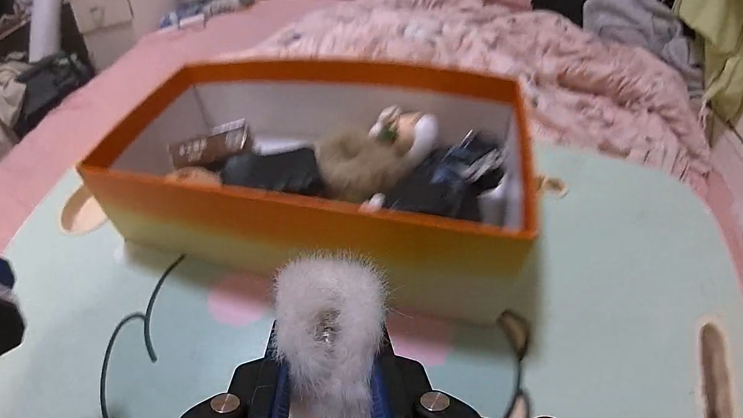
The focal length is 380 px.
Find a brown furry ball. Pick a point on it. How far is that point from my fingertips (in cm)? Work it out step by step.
Where the fingertips would meet: pixel (330, 336), depth ≈ 12.9 cm
Brown furry ball: pixel (359, 167), depth ≈ 20.7 cm
Forward = object depth - fingertip depth = 20.7 - 12.9 = 7.8 cm
Right of the fingertips ≈ 1.7 cm
Down from the fingertips ≈ -7.3 cm
Distance = √(forward² + right² + down²) = √(7.8² + 1.7² + (-7.3)²) = 10.8 cm
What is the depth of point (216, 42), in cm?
100.2
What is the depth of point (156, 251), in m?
0.224
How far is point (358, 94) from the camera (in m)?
0.232
